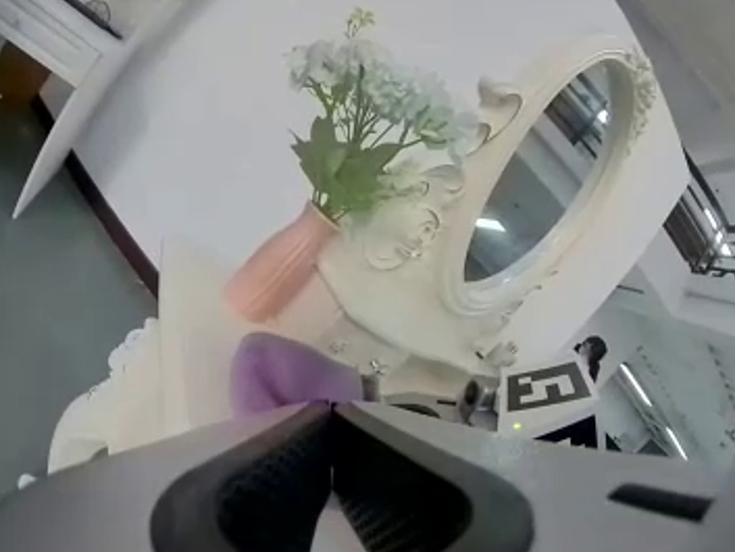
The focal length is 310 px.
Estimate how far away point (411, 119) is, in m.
0.20
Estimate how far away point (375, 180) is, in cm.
24.2
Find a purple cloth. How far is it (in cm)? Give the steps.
Location: (273, 373)
Edges: (232, 377), (339, 362)
Size in the image = √((339 − 232)² + (377 − 362)²) = 108 px
Real size ≈ 8.3 cm
Depth = focal length × real size / size in the image = 310 × 8.3 / 108 = 23.8 cm
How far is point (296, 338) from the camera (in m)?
0.32
